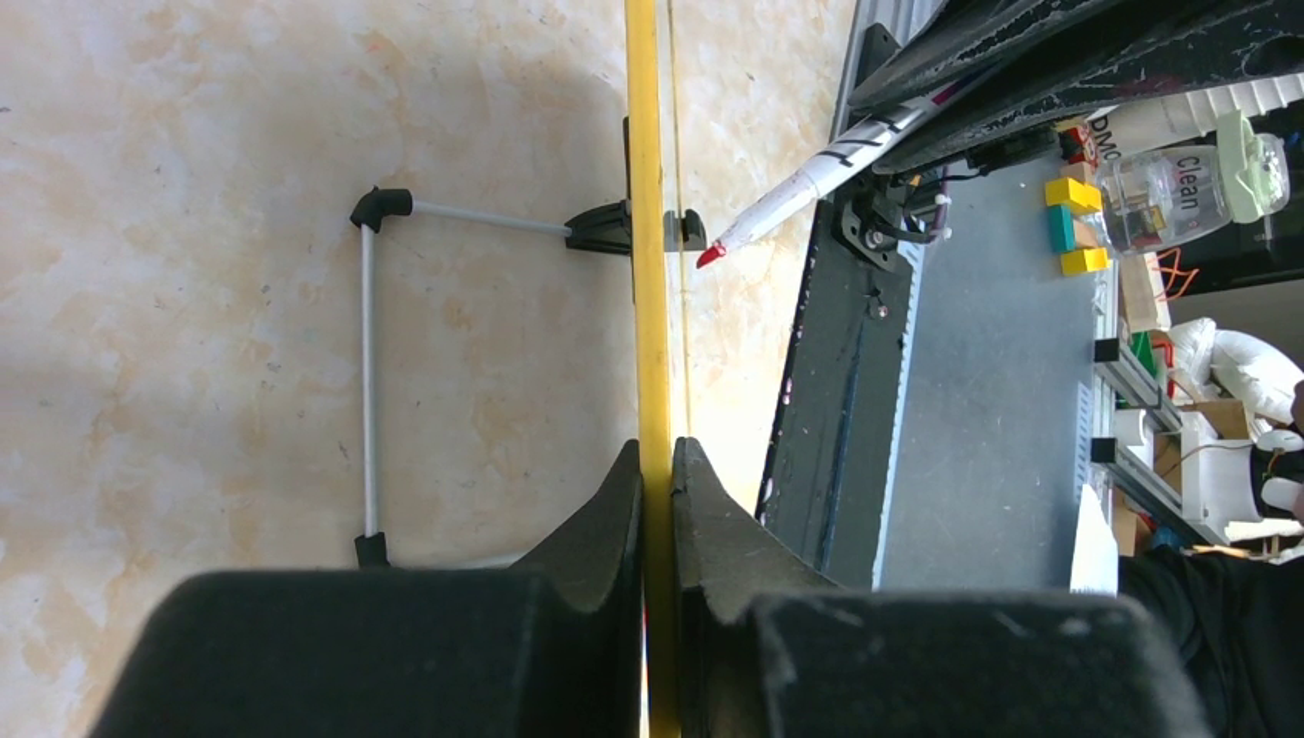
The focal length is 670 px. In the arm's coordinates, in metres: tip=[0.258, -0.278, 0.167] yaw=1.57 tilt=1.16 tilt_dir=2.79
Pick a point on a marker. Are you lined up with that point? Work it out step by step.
Marker: at (871, 137)
Spot straight below the gripper: (429, 467)
Error right in the image ≈ 0.044 m
Error up in the image ≈ 0.080 m
Image right, in the arm's axes = (cos(yaw), sin(yaw)) = (cos(1.57), sin(1.57)) = (0.001, 1.000)
Image up, in the arm's axes = (-sin(yaw), cos(yaw)) = (-1.000, 0.001)
Move = error right × image right + error up × image up = 0.044 × (0.001, 1.000) + 0.080 × (-1.000, 0.001) = (-0.080, 0.044) m
Target = tip + move = (0.258, -0.278) + (-0.080, 0.044) = (0.178, -0.234) m
Length of the move = √((-0.080)² + 0.044²) = 0.091 m
Lined up (within 0.02 m)? 0.091 ≥ 0.02, so no
